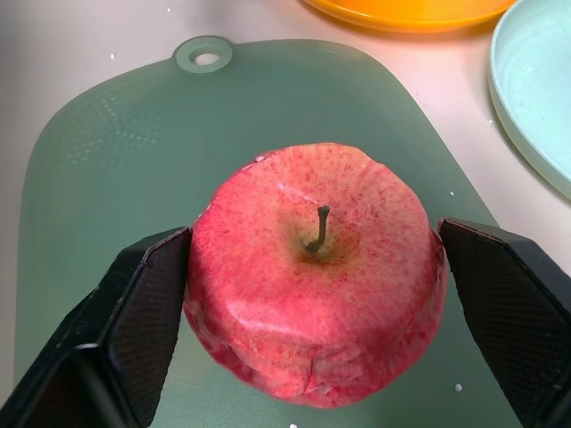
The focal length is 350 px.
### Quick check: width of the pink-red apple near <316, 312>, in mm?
about 65 mm

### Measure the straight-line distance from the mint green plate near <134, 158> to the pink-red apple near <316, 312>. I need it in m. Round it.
about 0.14 m

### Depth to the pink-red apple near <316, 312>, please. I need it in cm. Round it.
about 8 cm

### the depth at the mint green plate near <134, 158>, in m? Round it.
about 0.18 m

